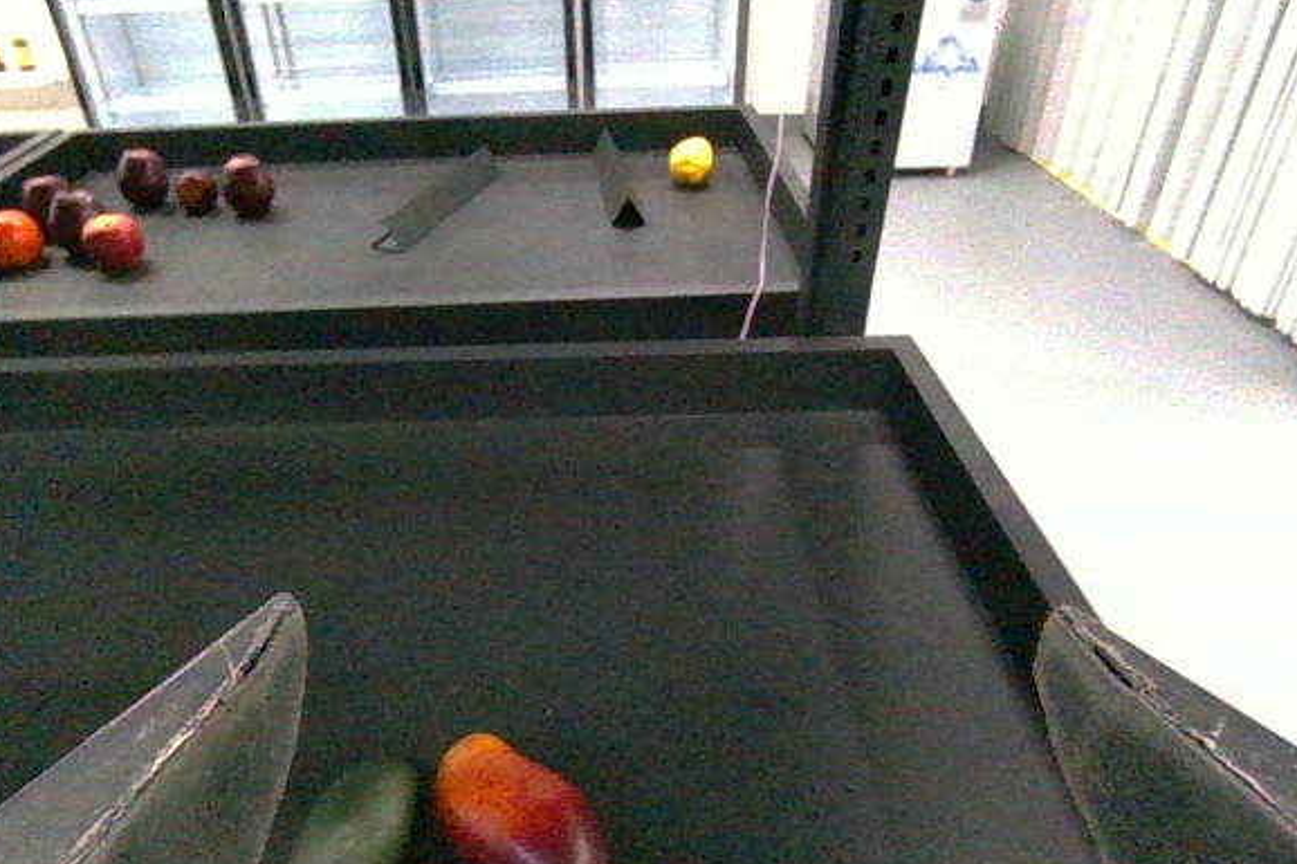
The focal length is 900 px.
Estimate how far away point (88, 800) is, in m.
0.068
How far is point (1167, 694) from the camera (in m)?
0.081
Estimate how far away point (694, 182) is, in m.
1.391
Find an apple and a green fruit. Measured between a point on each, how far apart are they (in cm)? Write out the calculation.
Apple: pixel (111, 234), depth ~ 117.5 cm
Green fruit: pixel (355, 838), depth ~ 46.1 cm
Difference across the image ~ 70.3 cm
Depth difference = 117.5 - 46.1 = 71.4 cm
Distance = sqrt(difference across the image**2 + depth difference**2) = sqrt(70.3**2 + 71.4**2) = 100.2 cm
